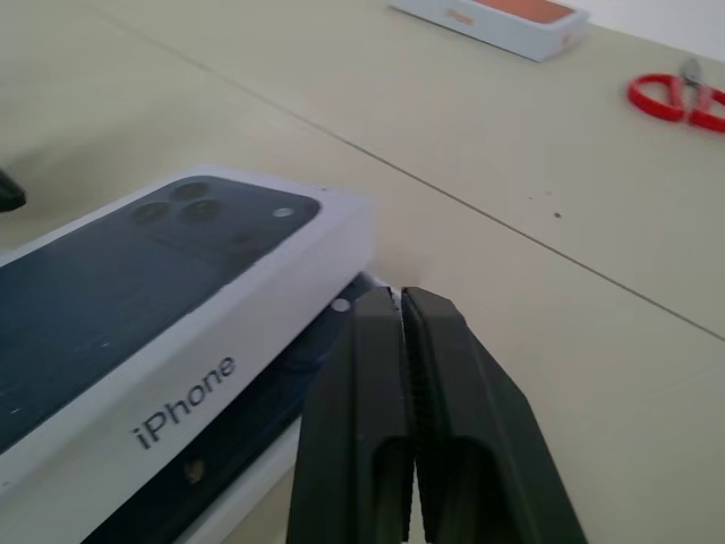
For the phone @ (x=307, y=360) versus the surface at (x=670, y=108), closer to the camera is the phone @ (x=307, y=360).
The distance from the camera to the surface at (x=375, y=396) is six centimetres.
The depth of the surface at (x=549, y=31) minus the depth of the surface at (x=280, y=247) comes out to twenty-six centimetres.
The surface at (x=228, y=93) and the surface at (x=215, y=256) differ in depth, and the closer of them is the surface at (x=215, y=256).
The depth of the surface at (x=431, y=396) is six centimetres.
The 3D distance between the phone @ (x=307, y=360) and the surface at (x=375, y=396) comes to seven centimetres.
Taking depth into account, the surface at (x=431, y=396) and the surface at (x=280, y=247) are eight centimetres apart.
